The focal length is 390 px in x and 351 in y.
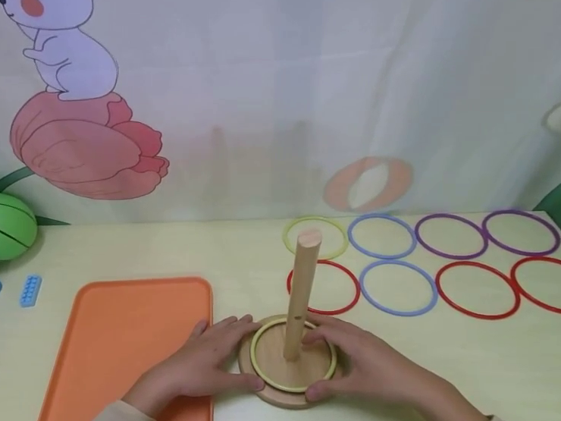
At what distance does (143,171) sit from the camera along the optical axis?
60.5 centimetres

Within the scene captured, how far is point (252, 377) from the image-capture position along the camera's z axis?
480 millimetres

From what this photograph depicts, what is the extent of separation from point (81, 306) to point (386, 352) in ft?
1.447

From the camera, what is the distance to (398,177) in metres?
0.680

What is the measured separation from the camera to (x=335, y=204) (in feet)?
2.333

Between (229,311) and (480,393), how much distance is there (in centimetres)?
33.3

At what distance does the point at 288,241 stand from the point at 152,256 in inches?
9.53

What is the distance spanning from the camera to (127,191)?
0.643 metres

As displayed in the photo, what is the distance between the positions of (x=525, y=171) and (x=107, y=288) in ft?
2.326

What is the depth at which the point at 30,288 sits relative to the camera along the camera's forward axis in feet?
1.895

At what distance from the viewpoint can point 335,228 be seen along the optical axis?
0.717 metres

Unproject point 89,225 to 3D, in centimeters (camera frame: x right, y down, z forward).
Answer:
(-36.6, 3.1, 70.8)

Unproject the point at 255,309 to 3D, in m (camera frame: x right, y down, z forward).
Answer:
(-0.038, 0.169, 0.594)

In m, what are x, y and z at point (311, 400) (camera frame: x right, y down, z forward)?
(0.036, 0.251, 0.469)

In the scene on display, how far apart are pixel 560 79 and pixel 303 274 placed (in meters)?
0.468

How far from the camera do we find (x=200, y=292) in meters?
0.599

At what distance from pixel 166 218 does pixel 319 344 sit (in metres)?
0.368

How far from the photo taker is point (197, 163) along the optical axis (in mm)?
604
